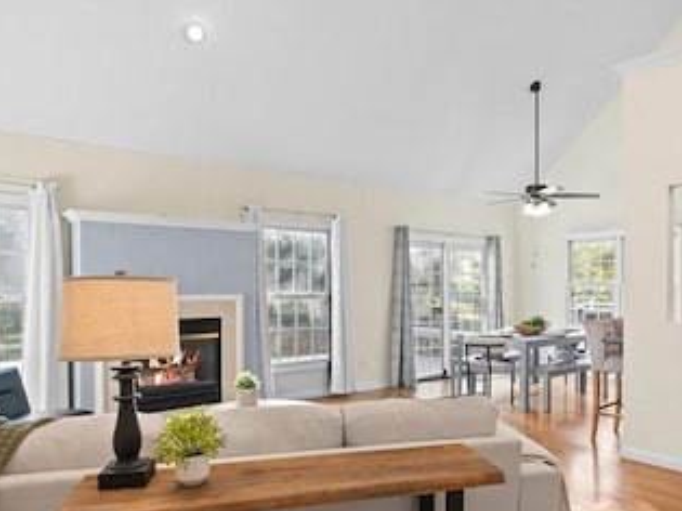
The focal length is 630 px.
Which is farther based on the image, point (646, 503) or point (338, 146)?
point (338, 146)

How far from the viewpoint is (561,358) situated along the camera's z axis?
6609 mm

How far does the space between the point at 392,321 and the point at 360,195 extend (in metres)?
1.57

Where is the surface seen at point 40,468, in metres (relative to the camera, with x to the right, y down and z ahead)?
(-0.91, 0.66, 2.03)

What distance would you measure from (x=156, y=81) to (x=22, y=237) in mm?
1651

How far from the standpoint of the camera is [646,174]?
4354 millimetres

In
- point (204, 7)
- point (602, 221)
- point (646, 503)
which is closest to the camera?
point (646, 503)

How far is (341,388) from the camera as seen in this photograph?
716 cm

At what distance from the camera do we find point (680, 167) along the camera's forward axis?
4.12 metres

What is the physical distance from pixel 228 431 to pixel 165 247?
385 centimetres

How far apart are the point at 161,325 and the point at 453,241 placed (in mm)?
6937

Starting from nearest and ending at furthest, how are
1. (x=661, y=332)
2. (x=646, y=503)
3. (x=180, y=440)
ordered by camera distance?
(x=180, y=440), (x=646, y=503), (x=661, y=332)

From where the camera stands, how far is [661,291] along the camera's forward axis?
4.23 metres

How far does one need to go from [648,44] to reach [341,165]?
3747mm

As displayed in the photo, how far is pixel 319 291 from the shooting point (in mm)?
7300

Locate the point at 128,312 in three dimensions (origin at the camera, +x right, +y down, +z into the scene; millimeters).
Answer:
(-592, 167, 1872)

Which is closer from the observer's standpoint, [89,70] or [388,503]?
[388,503]

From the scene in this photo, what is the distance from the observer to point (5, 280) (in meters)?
5.36

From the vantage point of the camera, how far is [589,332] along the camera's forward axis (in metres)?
5.41

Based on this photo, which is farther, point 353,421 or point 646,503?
point 646,503

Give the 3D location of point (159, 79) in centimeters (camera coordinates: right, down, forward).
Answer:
(-144, -142, 543)

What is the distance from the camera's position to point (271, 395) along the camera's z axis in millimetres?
6556

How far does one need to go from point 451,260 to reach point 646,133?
14.3ft
